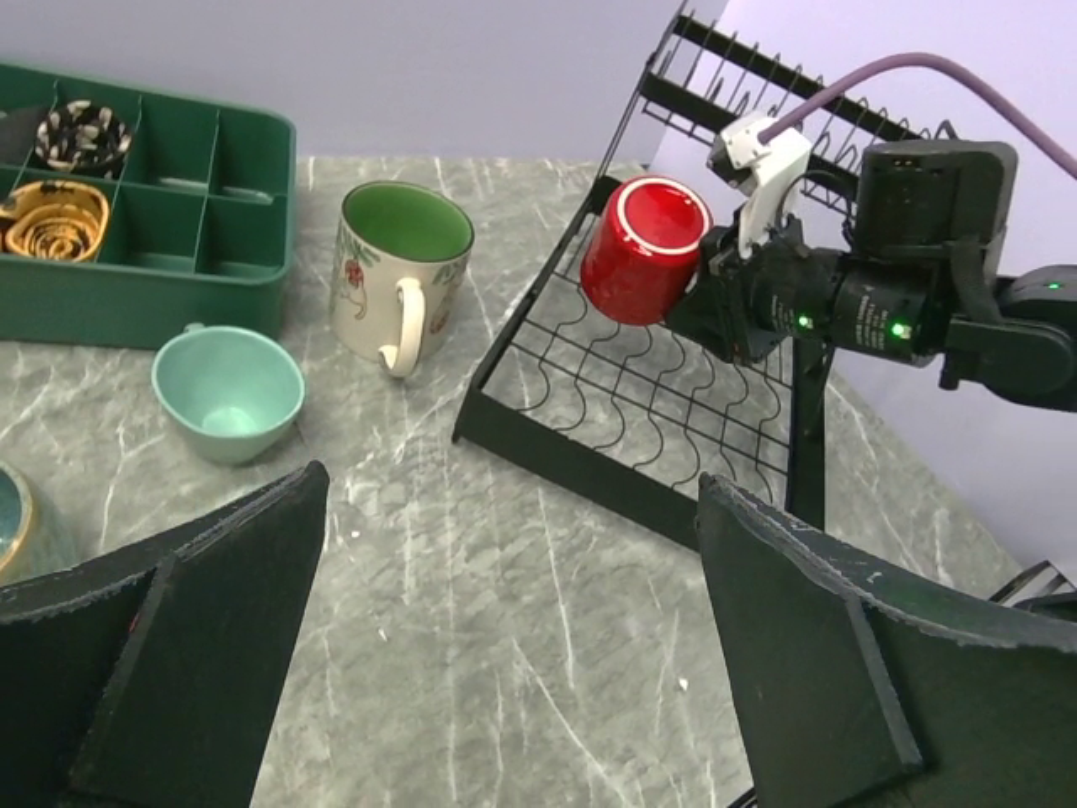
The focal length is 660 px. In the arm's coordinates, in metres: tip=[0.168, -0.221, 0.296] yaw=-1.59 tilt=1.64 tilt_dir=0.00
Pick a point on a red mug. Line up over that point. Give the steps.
Red mug: at (641, 260)
Where the gripper would land: (335, 792)
Offset right in the image: about 0.123 m
Offset up in the image: about 0.310 m
Image right, in the arm's axes = (cos(yaw), sin(yaw)) = (cos(-1.59), sin(-1.59)) = (-0.019, -1.000)
Image up, in the arm's axes = (-sin(yaw), cos(yaw)) = (1.000, -0.019)
Move = offset right * image right + offset up * image up = 0.123 * (-0.019, -1.000) + 0.310 * (1.000, -0.019) = (0.308, -0.129) m
Target = tip + move = (0.168, -0.221) + (0.308, -0.129) = (0.476, -0.350) m
Distance to move = sqrt(0.308^2 + (-0.129)^2) = 0.334 m
Lined up to begin with (within 0.02 m)? 0.334 >= 0.02, so no
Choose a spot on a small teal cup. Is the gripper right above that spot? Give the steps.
Small teal cup: at (229, 388)
Where the gripper would land: (335, 792)
Offset right in the image: about -0.129 m
Offset up in the image: about 0.237 m
Image right, in the arm's axes = (cos(yaw), sin(yaw)) = (cos(-1.59), sin(-1.59)) = (-0.019, -1.000)
Image up, in the arm's axes = (-sin(yaw), cos(yaw)) = (1.000, -0.019)
Move = offset right * image right + offset up * image up = -0.129 * (-0.019, -1.000) + 0.237 * (1.000, -0.019) = (0.239, 0.124) m
Target = tip + move = (0.168, -0.221) + (0.239, 0.124) = (0.407, -0.097) m
Distance to move = sqrt(0.239^2 + 0.124^2) = 0.269 m
Lined up (within 0.02 m)? 0.269 >= 0.02, so no
